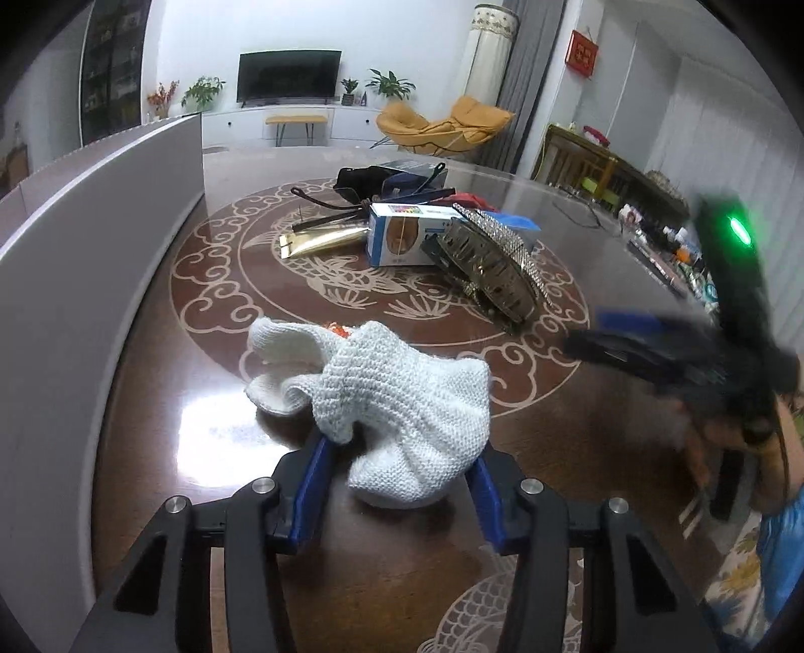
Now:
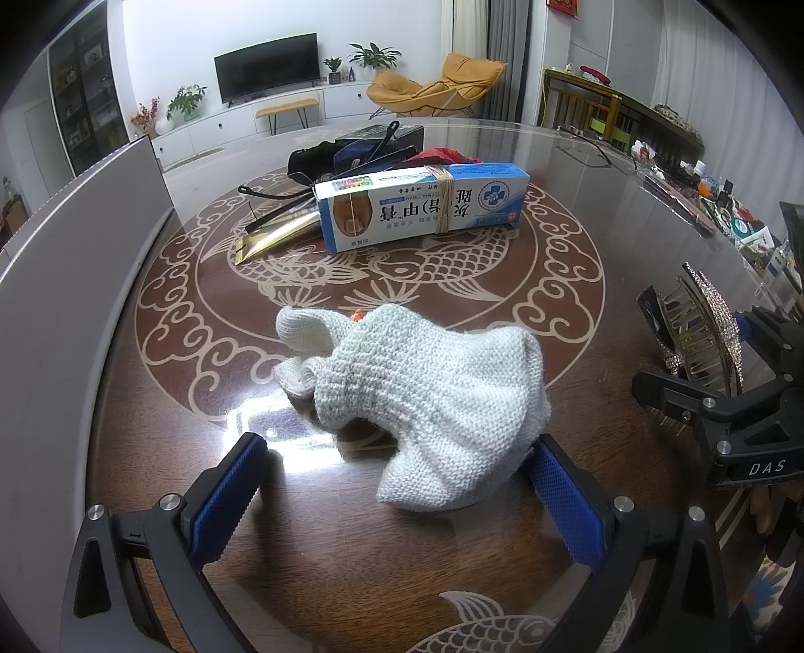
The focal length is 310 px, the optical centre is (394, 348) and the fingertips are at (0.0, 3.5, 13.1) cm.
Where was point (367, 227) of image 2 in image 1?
[409, 249]
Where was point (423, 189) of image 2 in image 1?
[460, 226]
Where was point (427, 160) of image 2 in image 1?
[462, 202]
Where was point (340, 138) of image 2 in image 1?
[383, 166]
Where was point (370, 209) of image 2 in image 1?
[416, 234]
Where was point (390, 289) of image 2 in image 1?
[426, 305]
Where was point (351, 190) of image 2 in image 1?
[405, 214]
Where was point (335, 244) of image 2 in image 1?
[380, 259]
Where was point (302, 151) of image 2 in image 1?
[351, 170]
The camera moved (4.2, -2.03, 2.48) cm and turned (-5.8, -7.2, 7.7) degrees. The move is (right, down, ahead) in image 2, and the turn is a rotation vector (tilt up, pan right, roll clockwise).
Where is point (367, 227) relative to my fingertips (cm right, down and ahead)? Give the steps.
Match in image 1: (409, 249)
Lens distortion: small
With the camera's turn undone = (409, 249) rotated by (5.8, 7.2, -7.7) degrees = (433, 208)
Disparity in x = 433 - 367 = 66 px
Pixels from centre = 433 - 394 = 39 px
Depth = (focal length * move right - pixels from centre * move ahead) / disparity = (310 * 4.2 - 39 * 2.48) / 66 = (1302 - 96.72) / 66 = 1205.28 / 66 = 18.3 cm
Right of the camera ~ -1.6 cm
Down from the camera ~ -7.5 cm
From the fingertips = (right, down, depth) - fingertips = (-1.6, -7.5, 18.3) - (0.0, 3.5, 13.1) = (-1.6, -11.0, 5.2) cm
If I closed now, would that point be between the fingertips? no
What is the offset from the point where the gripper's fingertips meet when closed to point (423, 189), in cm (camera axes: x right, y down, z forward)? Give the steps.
Match in image 1: (460, 226)
Lens distortion: noticeable, but triangulation still works here
With the camera's turn undone = (460, 226) rotated by (5.8, 7.2, -7.7) degrees = (485, 172)
Disparity in x = 485 - 423 = 62 px
Pixels from centre = 485 - 394 = 91 px
Depth = (focal length * move right - pixels from centre * move ahead) / disparity = (310 * 4.2 - 91 * 2.48) / 62 = (1302 - 225.68) / 62 = 1076.32 / 62 = 17.4 cm
Right of the camera ~ 1.8 cm
Down from the camera ~ -9.9 cm
From the fingertips = (right, down, depth) - fingertips = (1.8, -9.9, 17.4) - (0.0, 3.5, 13.1) = (1.8, -13.4, 4.3) cm
If I closed now, would that point be between the fingertips? no
